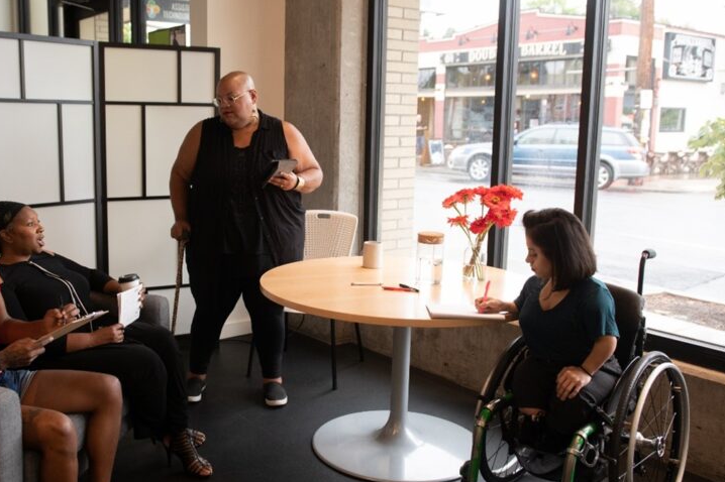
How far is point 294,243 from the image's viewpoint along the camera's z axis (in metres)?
3.59

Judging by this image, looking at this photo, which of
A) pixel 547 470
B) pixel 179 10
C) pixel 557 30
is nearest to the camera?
pixel 547 470

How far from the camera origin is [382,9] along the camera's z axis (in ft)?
14.5

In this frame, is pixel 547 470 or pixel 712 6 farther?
pixel 712 6

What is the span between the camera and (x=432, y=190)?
4402mm

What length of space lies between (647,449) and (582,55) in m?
1.73

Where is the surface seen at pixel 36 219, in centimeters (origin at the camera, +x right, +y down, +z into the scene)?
(-118, -8, 267)

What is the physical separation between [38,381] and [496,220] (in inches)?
66.4

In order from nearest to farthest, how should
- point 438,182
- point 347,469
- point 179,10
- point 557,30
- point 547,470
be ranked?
point 547,470 < point 347,469 < point 557,30 < point 438,182 < point 179,10

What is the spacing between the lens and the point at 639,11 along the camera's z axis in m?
3.29

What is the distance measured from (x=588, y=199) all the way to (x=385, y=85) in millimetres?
1521

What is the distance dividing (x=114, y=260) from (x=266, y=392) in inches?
50.5

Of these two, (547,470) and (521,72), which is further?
(521,72)

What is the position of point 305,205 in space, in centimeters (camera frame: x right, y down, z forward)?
(-36, -22, 473)

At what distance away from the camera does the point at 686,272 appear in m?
3.21

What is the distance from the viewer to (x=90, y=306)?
9.55ft

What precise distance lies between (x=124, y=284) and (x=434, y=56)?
235 centimetres

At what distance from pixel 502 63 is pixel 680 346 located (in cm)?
160

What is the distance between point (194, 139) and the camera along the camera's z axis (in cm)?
356

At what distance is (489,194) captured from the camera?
2.88 meters

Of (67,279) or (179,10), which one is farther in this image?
(179,10)

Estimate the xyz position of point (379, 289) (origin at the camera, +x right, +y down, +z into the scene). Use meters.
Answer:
(0.06, 0.19, 2.93)

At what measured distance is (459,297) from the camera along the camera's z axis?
2.85 m
